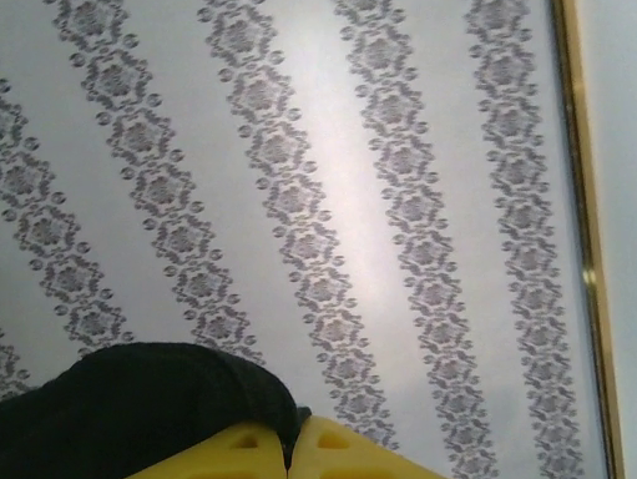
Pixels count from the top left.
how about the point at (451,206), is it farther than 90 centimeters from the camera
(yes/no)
No.
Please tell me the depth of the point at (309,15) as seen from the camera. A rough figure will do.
51 centimeters from the camera.
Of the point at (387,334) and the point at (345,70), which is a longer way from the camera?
Looks like the point at (387,334).
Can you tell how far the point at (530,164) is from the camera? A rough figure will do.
62 centimeters from the camera.
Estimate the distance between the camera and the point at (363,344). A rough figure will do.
I'd say 64 centimeters.
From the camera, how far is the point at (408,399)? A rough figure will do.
68 centimeters.
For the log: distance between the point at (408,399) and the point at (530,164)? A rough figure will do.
Around 35 centimeters, point to point.
